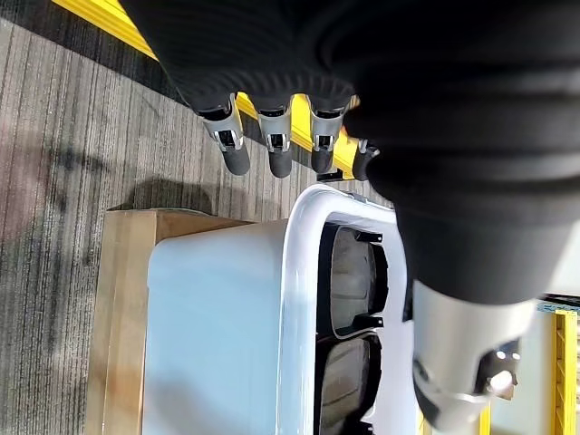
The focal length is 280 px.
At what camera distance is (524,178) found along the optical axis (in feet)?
0.16

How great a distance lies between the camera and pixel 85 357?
1.527ft

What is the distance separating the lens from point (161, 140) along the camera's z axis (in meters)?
0.56

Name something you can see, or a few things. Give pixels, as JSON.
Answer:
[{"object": "box", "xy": [217, 344]}, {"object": "wooden board", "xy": [122, 317]}]

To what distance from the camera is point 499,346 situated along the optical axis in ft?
0.22

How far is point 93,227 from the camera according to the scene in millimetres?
469

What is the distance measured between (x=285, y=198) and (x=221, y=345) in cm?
65.1

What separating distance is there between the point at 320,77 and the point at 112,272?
18.82 inches

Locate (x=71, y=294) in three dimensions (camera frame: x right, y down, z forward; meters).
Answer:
(-0.355, 0.095, 0.449)

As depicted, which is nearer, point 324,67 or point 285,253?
point 324,67

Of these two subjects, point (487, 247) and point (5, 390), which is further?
point (5, 390)

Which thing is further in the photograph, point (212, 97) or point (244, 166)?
point (244, 166)

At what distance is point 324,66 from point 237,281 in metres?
0.23

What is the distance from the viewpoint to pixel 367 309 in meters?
0.46

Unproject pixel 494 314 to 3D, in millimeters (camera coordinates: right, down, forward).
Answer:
(43, 17, 63)

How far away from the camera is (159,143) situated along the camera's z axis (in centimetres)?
55.8

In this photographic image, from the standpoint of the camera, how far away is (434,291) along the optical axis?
68 millimetres

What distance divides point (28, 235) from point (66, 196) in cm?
7.4
